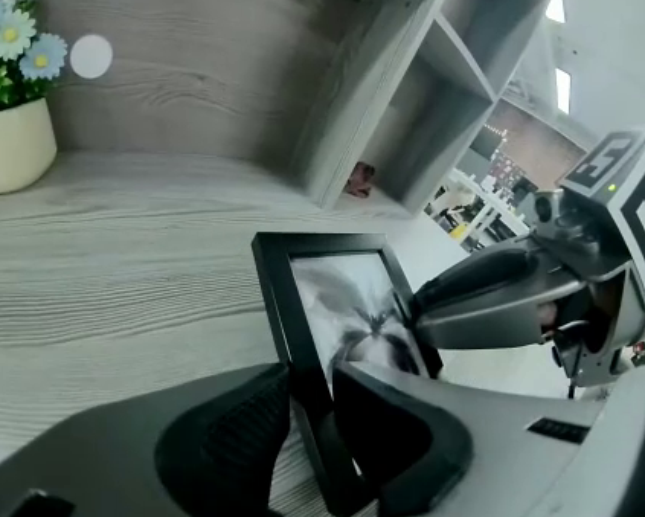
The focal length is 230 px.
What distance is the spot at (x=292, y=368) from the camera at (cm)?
Approx. 11.0 centimeters.
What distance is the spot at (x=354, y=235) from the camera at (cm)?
Approx. 15.5 centimeters.
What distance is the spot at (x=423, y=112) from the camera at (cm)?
Approx. 42.0 centimeters.
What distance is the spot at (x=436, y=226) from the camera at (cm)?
Approx. 49.9 centimeters.
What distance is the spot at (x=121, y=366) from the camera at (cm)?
Approx. 9.7 centimeters.
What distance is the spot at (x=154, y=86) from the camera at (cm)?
Approx. 19.1 centimeters.
